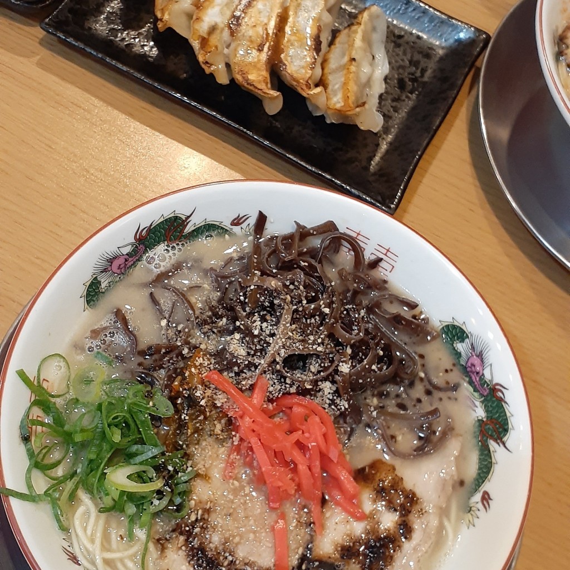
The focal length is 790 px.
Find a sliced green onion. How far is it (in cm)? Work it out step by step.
Position in the image: (129, 484)
Edges: (107, 475), (163, 482)
Apparent size = √((163 − 107)² + (482 − 475)²) = 56 px
True size ≈ 2.2 cm
Distance = focal length × true size ÷ apparent size = 790 × 2.2 ÷ 56 = 31.0 cm
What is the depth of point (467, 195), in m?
0.387
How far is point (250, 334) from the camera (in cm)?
32.8
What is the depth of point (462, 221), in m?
0.383
